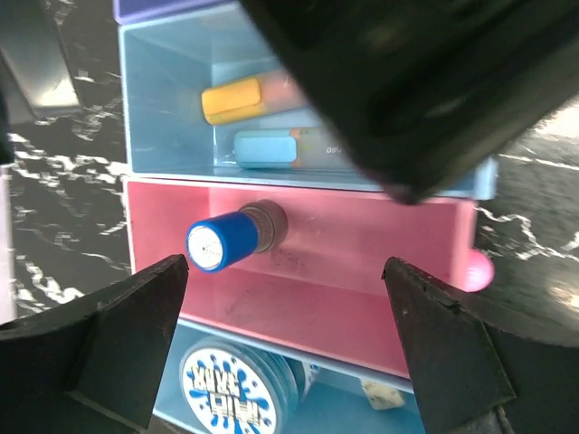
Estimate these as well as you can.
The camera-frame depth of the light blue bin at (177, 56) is 7.9 inches.
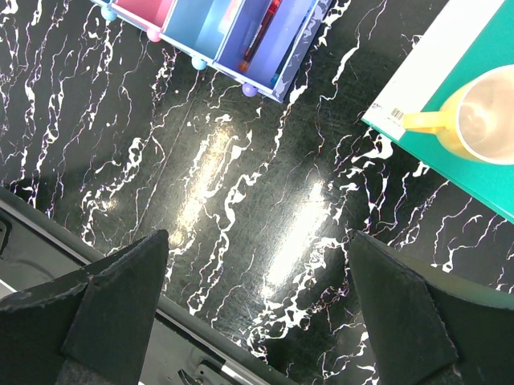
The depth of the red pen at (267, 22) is 15.2 inches.
